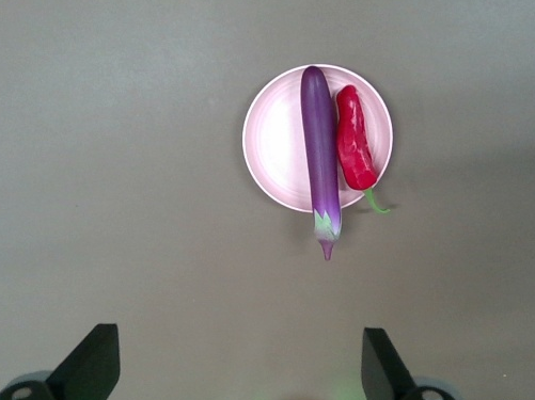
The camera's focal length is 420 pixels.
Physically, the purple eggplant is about 23.0 centimetres in length.
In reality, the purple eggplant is 3.7 centimetres wide.
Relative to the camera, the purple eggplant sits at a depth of 51.5 centimetres.
